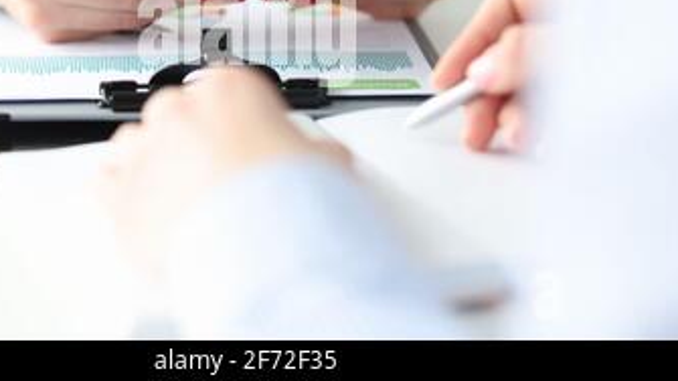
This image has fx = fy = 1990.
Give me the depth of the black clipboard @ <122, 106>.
87.4 cm
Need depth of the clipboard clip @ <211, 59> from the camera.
94.6 cm
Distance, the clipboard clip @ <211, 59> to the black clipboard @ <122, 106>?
8.4 cm
